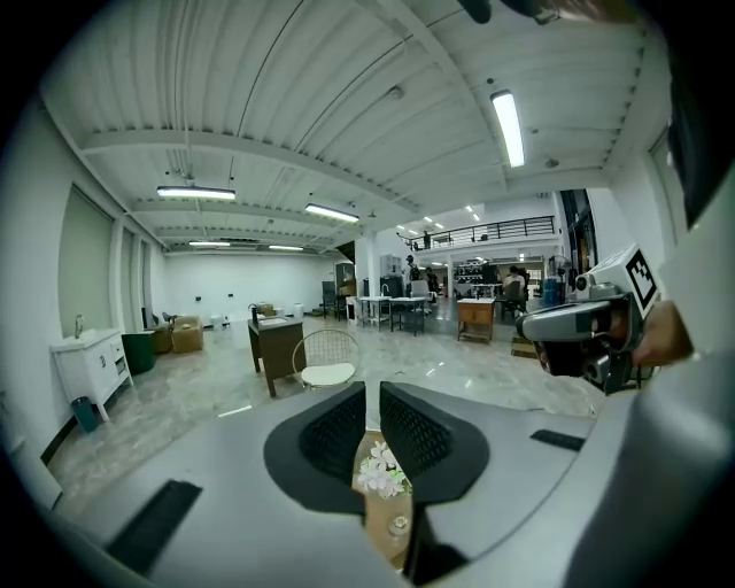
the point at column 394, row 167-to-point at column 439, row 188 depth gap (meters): 0.60
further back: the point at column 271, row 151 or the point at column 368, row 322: point at column 368, row 322
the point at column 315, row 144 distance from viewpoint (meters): 1.71
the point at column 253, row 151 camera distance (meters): 1.43
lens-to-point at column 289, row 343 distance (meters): 1.72
